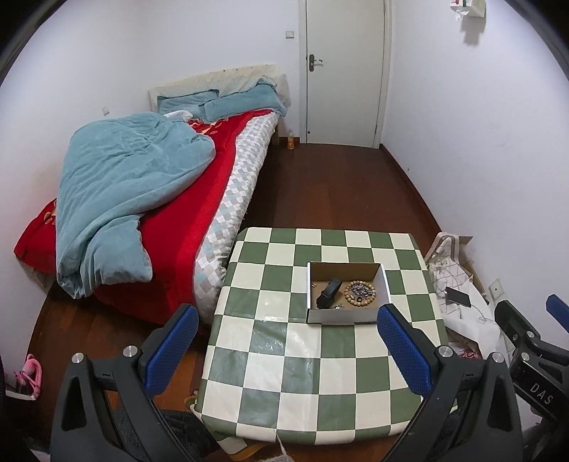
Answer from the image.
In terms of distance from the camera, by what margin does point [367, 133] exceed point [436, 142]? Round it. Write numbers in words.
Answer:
Ninety-seven centimetres
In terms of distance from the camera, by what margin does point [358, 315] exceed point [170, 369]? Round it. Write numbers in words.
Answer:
Thirty-three centimetres
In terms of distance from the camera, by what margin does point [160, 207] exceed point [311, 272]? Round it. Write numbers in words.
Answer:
Sixteen centimetres
